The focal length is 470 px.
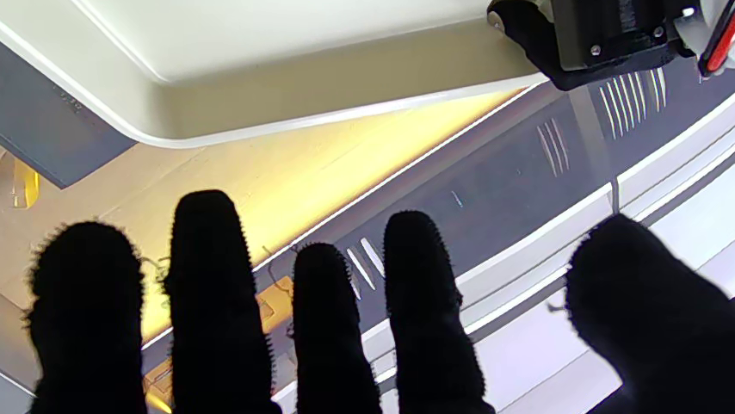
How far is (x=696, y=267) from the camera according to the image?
840mm

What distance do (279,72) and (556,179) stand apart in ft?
1.616

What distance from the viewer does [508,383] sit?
2.258 feet

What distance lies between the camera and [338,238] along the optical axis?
622mm

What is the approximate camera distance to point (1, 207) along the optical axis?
1.495ft

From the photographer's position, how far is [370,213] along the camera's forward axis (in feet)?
2.044

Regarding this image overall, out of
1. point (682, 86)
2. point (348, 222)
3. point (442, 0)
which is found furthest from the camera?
point (682, 86)

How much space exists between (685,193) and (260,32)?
2.471ft

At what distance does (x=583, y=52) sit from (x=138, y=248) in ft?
1.594

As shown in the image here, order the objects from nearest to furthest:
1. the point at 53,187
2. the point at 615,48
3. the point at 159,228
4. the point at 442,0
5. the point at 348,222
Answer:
the point at 615,48 < the point at 442,0 < the point at 53,187 < the point at 159,228 < the point at 348,222

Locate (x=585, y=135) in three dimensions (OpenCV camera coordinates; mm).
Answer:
(311, -101, 685)

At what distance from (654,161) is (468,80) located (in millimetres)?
559

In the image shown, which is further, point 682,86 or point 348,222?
point 682,86

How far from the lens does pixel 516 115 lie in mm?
643

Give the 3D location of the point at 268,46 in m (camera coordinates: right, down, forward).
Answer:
(-0.069, -0.111, 0.329)

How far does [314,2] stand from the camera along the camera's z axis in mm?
306

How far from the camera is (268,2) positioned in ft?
0.989

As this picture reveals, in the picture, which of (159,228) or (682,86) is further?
(682,86)

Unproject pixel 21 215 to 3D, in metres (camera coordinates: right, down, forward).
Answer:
(-0.351, 0.009, 0.465)

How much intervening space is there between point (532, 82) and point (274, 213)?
34.4 centimetres

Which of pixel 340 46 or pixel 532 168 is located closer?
pixel 340 46

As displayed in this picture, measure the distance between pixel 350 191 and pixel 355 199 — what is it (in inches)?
0.54

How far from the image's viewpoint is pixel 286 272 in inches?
23.81
